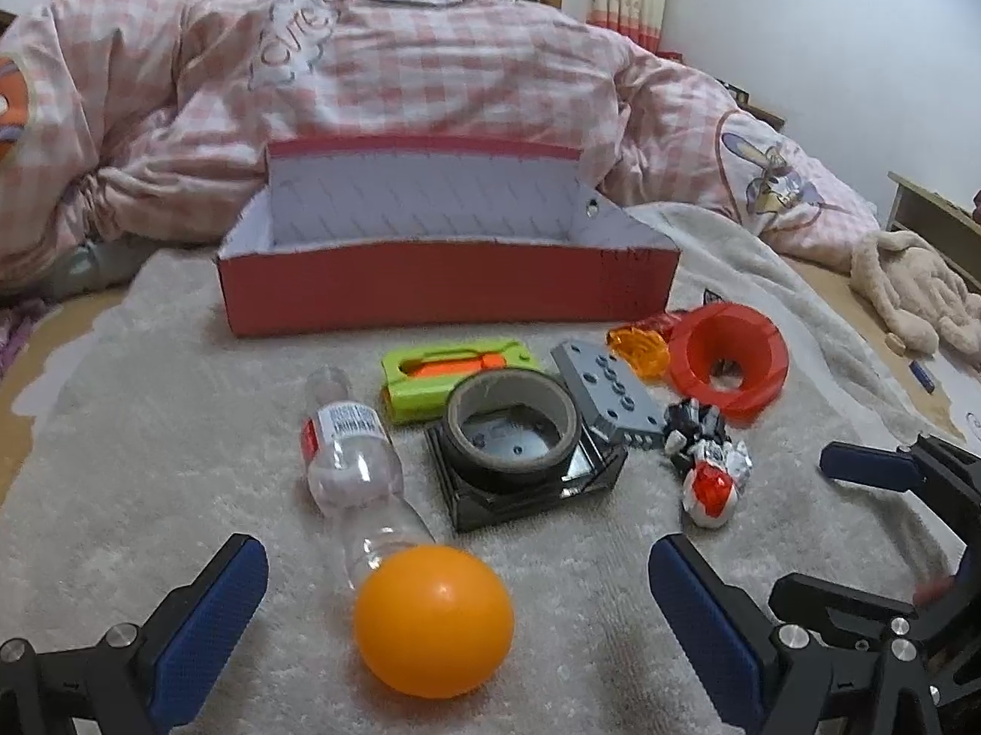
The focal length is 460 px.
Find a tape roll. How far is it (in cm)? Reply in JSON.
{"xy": [511, 426], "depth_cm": 17.1}
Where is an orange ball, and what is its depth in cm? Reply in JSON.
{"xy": [436, 613], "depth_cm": 9.1}
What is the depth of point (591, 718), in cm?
9.9
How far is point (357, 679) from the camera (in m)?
0.107
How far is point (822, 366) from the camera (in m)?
0.263
